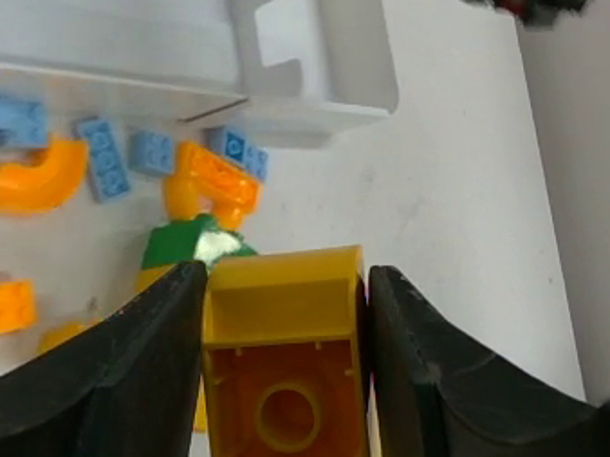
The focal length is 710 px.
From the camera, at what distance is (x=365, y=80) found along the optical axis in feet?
1.340

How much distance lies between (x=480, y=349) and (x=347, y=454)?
0.047 metres

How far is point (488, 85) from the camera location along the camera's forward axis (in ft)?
2.082

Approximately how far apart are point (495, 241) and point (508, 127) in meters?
0.130

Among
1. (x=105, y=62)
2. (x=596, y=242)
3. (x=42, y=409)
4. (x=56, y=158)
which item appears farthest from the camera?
(x=596, y=242)

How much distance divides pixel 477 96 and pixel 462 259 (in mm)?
160

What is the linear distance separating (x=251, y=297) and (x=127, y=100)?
15.8 centimetres

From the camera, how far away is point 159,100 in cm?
27.6

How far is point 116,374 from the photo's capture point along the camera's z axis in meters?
0.088

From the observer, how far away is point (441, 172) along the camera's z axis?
1.737 feet

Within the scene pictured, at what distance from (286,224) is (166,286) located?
0.796ft

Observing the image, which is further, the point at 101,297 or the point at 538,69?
the point at 538,69

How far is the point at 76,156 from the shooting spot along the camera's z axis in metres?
0.265

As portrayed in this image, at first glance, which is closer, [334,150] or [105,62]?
[105,62]

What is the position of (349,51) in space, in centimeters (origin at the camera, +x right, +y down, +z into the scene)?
(2.6, -10.5, 41.3)

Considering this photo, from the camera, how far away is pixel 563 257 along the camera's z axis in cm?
75.5

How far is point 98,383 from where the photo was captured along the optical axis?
0.084 metres

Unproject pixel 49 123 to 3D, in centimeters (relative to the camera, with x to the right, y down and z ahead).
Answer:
(-9.5, -3.9, 26.5)

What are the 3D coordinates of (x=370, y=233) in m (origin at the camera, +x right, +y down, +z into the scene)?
(0.041, 0.003, 0.435)

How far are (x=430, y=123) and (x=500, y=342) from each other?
7.34 inches

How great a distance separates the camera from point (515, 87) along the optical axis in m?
0.694

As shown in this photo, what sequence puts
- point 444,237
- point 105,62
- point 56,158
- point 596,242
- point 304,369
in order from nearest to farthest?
1. point 304,369
2. point 56,158
3. point 105,62
4. point 444,237
5. point 596,242

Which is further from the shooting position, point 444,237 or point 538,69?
point 538,69
